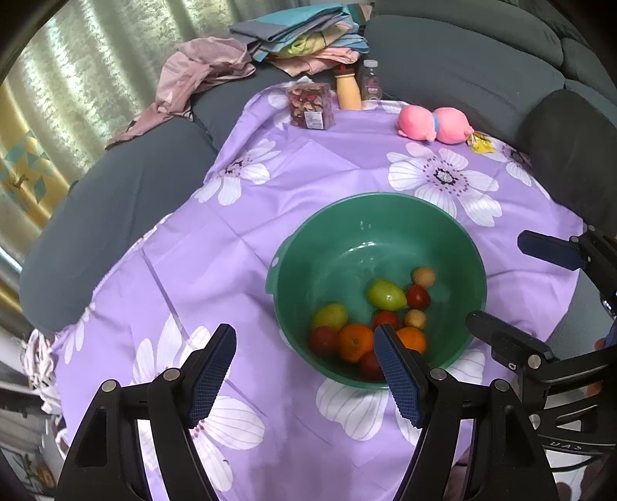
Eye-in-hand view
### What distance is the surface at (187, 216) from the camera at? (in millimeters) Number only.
443

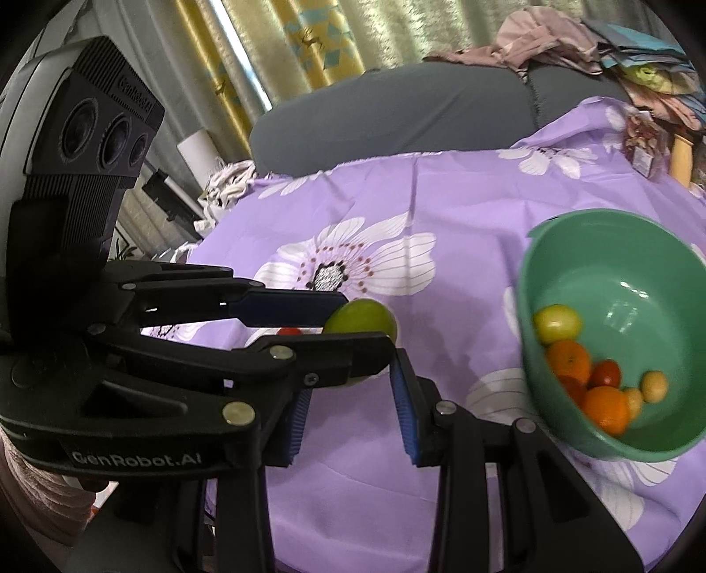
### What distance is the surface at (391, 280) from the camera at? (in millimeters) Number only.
267

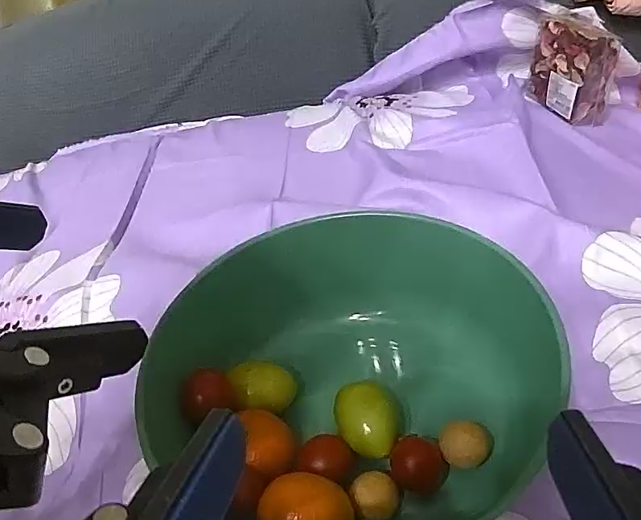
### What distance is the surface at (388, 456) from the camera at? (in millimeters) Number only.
235

